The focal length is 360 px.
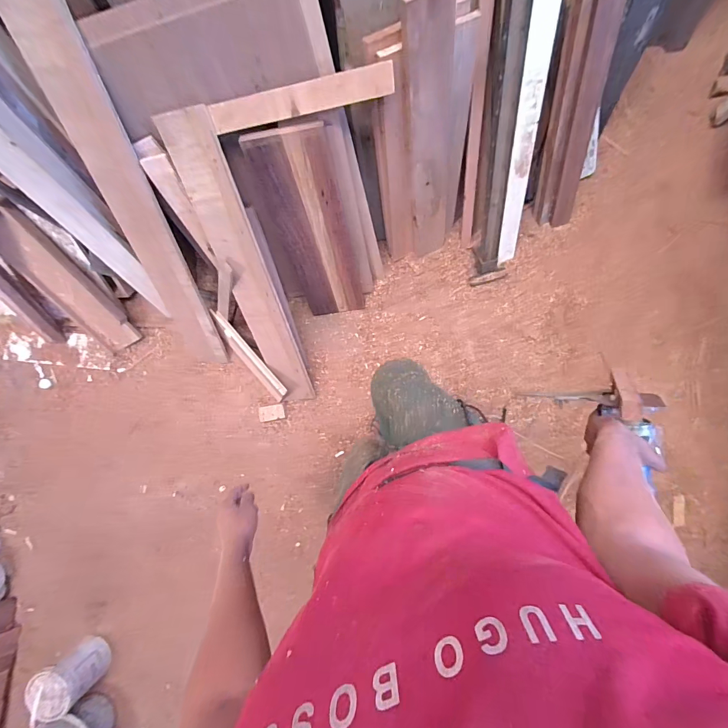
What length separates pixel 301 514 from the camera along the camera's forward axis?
1.560 m

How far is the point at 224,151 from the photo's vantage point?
3.295ft

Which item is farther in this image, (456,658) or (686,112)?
(686,112)

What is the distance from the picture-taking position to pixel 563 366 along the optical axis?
144.9 cm

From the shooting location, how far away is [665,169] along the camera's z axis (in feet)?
4.828

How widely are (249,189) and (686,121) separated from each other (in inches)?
69.30

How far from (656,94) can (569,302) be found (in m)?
0.874

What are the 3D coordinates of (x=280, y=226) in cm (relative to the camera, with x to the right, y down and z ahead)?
(-27.7, -45.6, 119.2)

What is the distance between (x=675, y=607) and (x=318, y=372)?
1.423 metres

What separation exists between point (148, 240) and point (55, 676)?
1867 millimetres

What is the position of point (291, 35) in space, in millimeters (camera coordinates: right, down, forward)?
(-168, -759, 832)

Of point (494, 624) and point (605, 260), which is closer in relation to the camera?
point (494, 624)

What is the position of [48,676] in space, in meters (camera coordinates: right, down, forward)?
(-1.346, 1.336, 1.537)

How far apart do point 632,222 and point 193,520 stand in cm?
231.9

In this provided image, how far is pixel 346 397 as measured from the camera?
5.199ft

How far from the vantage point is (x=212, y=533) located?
5.596 ft

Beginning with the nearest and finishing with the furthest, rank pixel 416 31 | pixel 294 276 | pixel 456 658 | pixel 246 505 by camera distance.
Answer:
pixel 456 658 → pixel 246 505 → pixel 416 31 → pixel 294 276

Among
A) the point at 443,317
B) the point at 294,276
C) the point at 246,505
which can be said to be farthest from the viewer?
the point at 443,317

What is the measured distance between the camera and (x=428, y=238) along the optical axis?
1410 mm

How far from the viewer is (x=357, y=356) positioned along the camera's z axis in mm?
1583

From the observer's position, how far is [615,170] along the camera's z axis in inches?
58.14

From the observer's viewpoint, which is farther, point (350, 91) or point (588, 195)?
point (588, 195)

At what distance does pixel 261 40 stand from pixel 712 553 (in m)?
2.316
